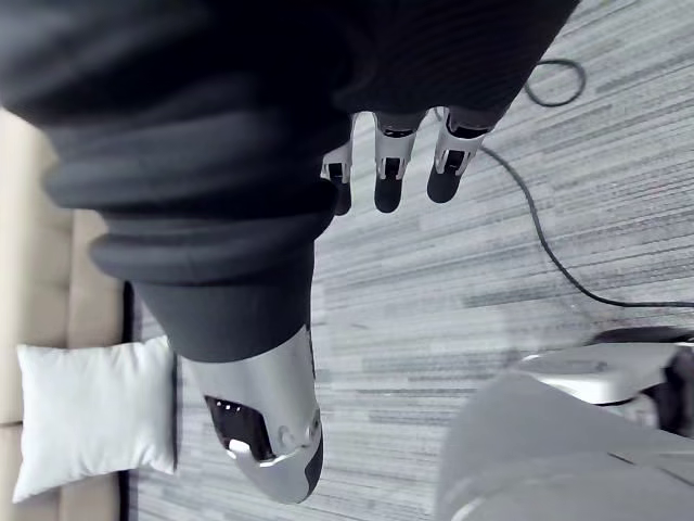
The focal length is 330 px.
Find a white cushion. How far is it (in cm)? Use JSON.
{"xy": [100, 415], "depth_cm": 91.6}
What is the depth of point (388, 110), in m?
0.077
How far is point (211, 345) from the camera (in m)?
0.063
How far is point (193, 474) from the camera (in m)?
0.880
